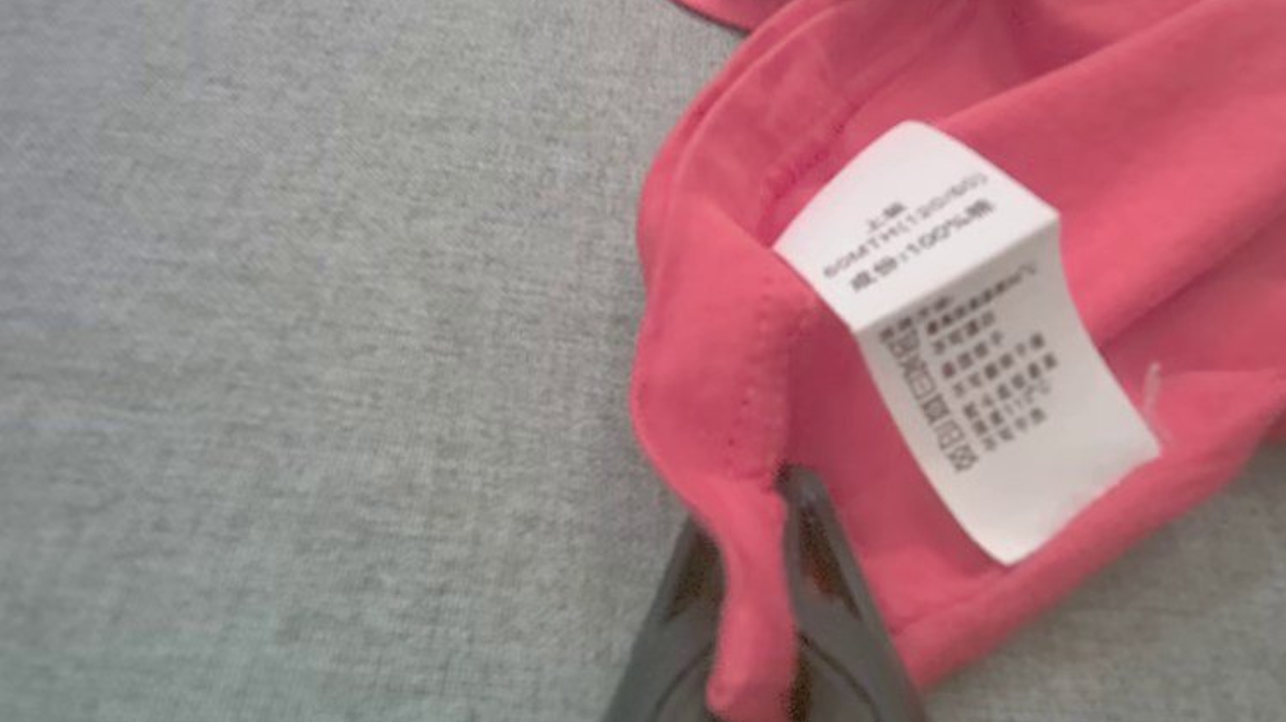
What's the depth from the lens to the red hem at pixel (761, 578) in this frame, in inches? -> 3.1 inches or so.
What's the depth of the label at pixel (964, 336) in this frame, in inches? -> 3.8 inches or so.
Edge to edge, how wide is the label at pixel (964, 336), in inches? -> Roughly 1.0 inches.
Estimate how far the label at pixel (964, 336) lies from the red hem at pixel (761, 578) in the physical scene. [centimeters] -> Roughly 3.8 centimeters in a straight line.
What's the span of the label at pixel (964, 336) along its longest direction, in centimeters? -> That's around 5.4 centimeters.
